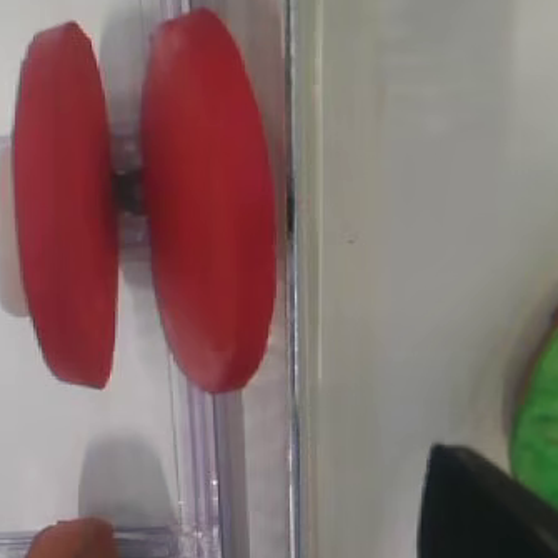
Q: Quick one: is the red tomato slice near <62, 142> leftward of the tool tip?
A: yes
